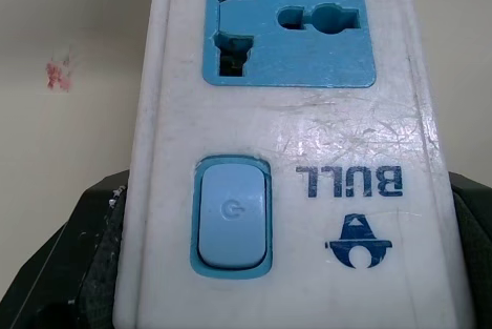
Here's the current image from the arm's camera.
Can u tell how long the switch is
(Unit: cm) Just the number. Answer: 1.8
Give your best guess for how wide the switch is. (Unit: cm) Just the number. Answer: 1.1
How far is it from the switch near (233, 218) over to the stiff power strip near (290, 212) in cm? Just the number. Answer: 1.0
